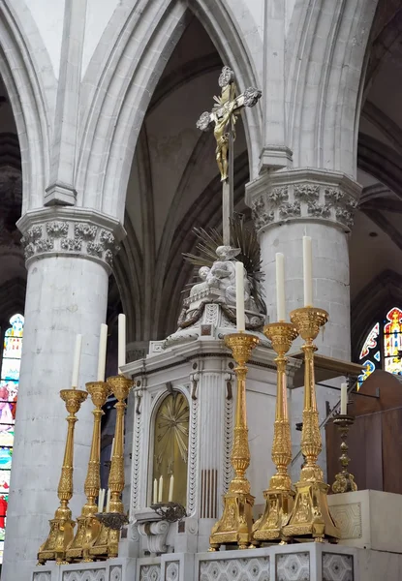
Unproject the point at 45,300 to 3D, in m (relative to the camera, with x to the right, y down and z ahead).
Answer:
(-1.73, 0.11, 10.78)

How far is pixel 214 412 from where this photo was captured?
4.95 m

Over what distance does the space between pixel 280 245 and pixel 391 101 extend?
6.39m

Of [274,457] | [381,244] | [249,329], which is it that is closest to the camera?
[274,457]

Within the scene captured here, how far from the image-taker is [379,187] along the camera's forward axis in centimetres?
1833

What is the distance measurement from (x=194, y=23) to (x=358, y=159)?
3.99 metres

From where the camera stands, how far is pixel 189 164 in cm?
1636

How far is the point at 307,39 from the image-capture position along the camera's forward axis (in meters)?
10.4

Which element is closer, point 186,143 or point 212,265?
point 212,265

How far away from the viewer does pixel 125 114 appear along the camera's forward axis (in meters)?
11.5

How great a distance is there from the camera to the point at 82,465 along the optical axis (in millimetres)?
10219

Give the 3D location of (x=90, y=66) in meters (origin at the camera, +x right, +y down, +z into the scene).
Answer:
(-1.32, -2.67, 11.57)

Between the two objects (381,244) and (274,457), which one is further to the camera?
(381,244)

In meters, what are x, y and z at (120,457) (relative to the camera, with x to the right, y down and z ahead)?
(-0.47, 0.97, 5.62)

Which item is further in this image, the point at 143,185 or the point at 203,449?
the point at 143,185

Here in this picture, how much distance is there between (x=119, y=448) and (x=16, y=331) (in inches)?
643

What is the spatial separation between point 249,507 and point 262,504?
413mm

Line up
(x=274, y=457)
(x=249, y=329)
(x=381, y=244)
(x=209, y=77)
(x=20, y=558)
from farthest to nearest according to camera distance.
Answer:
(x=381, y=244) > (x=209, y=77) > (x=20, y=558) > (x=249, y=329) > (x=274, y=457)

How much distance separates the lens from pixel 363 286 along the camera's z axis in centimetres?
2117

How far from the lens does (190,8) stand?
11664 mm

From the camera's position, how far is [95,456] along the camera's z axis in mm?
5902

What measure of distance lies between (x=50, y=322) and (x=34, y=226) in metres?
1.20

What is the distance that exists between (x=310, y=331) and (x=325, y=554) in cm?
106
